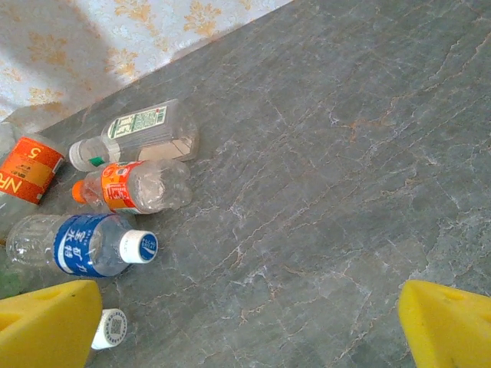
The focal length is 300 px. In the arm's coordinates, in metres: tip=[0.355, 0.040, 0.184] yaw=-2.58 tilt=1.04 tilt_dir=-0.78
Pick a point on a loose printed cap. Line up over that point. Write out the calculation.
Loose printed cap: pixel (107, 328)
Spot straight below the gripper: (327, 334)
Gap right in the image ≈ -0.170 m
Gap up in the image ≈ 0.004 m
Image right, in the arm's axes = (cos(yaw), sin(yaw)) = (cos(-2.58), sin(-2.58)) = (-0.846, -0.533)
Image up, in the arm's axes = (-sin(yaw), cos(yaw)) = (0.533, -0.846)
Move = gap right * image right + gap up * image up = -0.170 * (-0.846, -0.533) + 0.004 * (0.533, -0.846) = (0.146, 0.087) m
Goal = tip + move = (0.355, 0.040) + (0.146, 0.087) = (0.501, 0.127) m
Length of the move = sqrt(0.146^2 + 0.087^2) = 0.170 m
Already lined up (within 0.02 m)? 0.170 >= 0.02, so no
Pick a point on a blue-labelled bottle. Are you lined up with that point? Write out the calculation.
Blue-labelled bottle: pixel (84, 245)
Spot straight below the gripper: (327, 334)
Gap right in the image ≈ -0.197 m
Gap up in the image ≈ 0.071 m
Image right, in the arm's axes = (cos(yaw), sin(yaw)) = (cos(-2.58), sin(-2.58)) = (-0.846, -0.533)
Image up, in the arm's axes = (-sin(yaw), cos(yaw)) = (0.533, -0.846)
Move = gap right * image right + gap up * image up = -0.197 * (-0.846, -0.533) + 0.071 * (0.533, -0.846) = (0.205, 0.045) m
Goal = tip + move = (0.355, 0.040) + (0.205, 0.045) = (0.560, 0.085) m
Length of the move = sqrt(0.205^2 + 0.045^2) = 0.210 m
Lined up (within 0.02 m)? 0.210 >= 0.02, so no
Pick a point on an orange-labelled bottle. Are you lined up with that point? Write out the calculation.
Orange-labelled bottle: pixel (130, 186)
Spot straight below the gripper: (327, 334)
Gap right in the image ≈ -0.167 m
Gap up in the image ≈ 0.131 m
Image right, in the arm's axes = (cos(yaw), sin(yaw)) = (cos(-2.58), sin(-2.58)) = (-0.846, -0.533)
Image up, in the arm's axes = (-sin(yaw), cos(yaw)) = (0.533, -0.846)
Move = gap right * image right + gap up * image up = -0.167 * (-0.846, -0.533) + 0.131 * (0.533, -0.846) = (0.211, -0.022) m
Goal = tip + move = (0.355, 0.040) + (0.211, -0.022) = (0.566, 0.018) m
Length of the move = sqrt(0.211^2 + (-0.022)^2) = 0.212 m
Lined up (within 0.02 m)? 0.212 >= 0.02, so no
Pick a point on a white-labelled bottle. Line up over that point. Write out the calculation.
White-labelled bottle: pixel (142, 130)
Spot straight below the gripper: (327, 334)
Gap right in the image ≈ -0.164 m
Gap up in the image ≈ 0.198 m
Image right, in the arm's axes = (cos(yaw), sin(yaw)) = (cos(-2.58), sin(-2.58)) = (-0.846, -0.533)
Image up, in the arm's axes = (-sin(yaw), cos(yaw)) = (0.533, -0.846)
Move = gap right * image right + gap up * image up = -0.164 * (-0.846, -0.533) + 0.198 * (0.533, -0.846) = (0.244, -0.080) m
Goal = tip + move = (0.355, 0.040) + (0.244, -0.080) = (0.599, -0.040) m
Length of the move = sqrt(0.244^2 + (-0.080)^2) = 0.257 m
Already lined up (within 0.02 m)? 0.257 >= 0.02, so no
